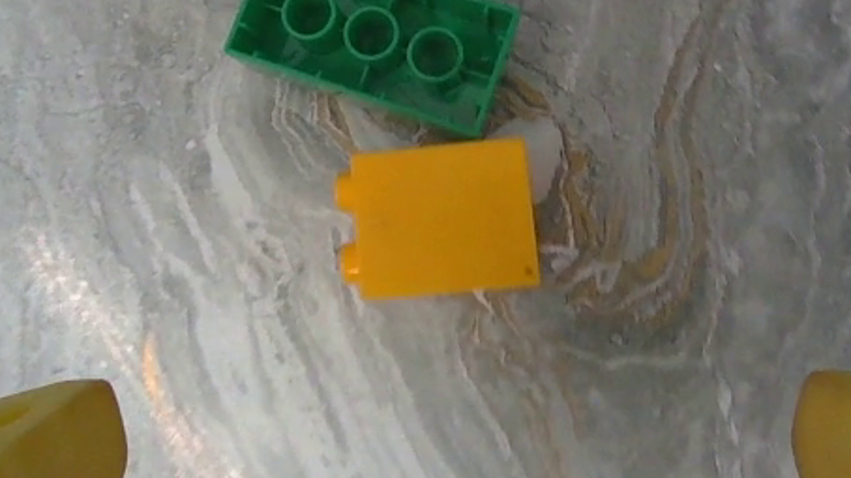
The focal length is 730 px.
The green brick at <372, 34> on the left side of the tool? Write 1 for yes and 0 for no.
1
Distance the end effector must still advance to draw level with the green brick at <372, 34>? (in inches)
4.2 in
